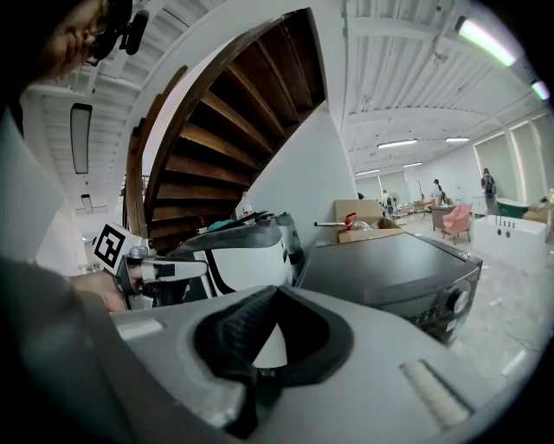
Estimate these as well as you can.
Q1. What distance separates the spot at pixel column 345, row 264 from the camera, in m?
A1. 0.482 meters

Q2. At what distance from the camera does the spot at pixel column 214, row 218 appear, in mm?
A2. 1940 millimeters

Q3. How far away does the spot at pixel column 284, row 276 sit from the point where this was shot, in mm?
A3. 662 millimeters

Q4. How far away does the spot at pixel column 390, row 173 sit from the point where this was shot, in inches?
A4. 190.6 inches

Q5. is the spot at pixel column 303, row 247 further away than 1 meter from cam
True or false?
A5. True

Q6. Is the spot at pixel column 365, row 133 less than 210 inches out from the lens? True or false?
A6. True

